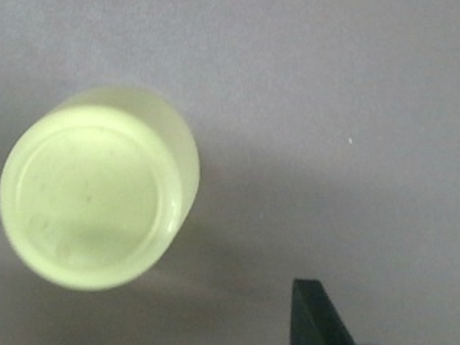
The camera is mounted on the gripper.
Let's figure out how wide the yellow cup is.
[a] 2.2 in [b] 1.1 in [c] 0.6 in
[a] 2.2 in
